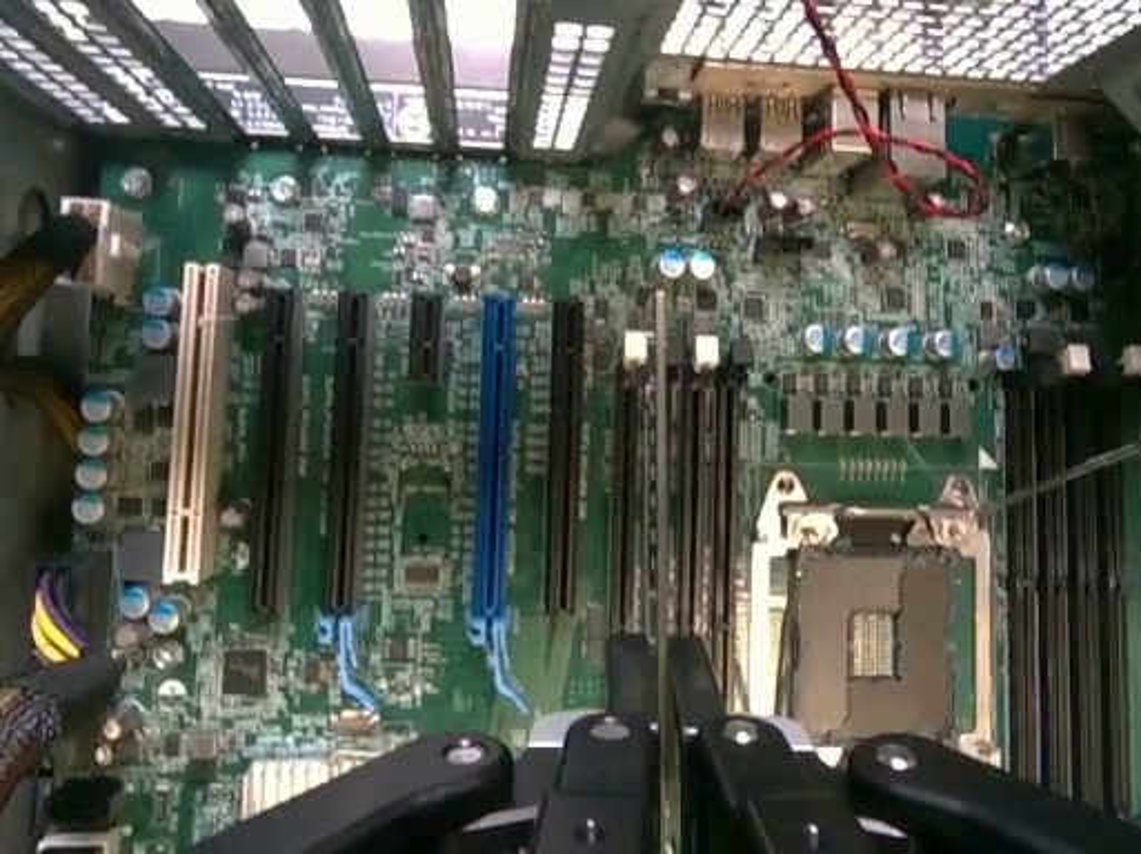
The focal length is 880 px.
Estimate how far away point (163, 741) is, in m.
0.24
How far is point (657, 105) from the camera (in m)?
0.26
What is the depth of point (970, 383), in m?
0.28
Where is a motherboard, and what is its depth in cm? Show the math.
Position in the image: (376, 499)
Opposite edges: (74, 501), (1007, 462)
Apparent size = sqrt((1007 - 74)**2 + (501 - 462)**2) = 934 px
Physical size ~ 27.4 cm
Depth = focal length * physical size / apparent size = 880 * 27.4 / 934 = 25.8 cm
